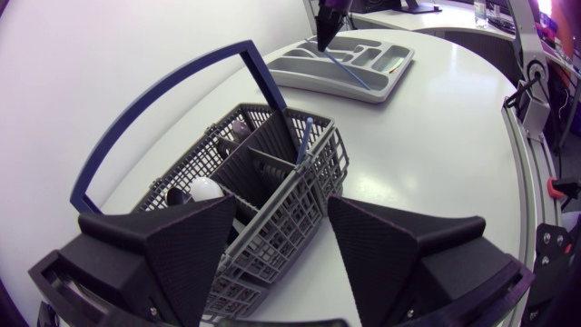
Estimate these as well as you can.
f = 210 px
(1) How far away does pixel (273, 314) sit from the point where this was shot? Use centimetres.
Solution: Approximately 17.3cm.
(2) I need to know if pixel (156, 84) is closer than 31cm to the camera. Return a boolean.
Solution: true
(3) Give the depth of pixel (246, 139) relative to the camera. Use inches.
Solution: Looks like 8.2in.
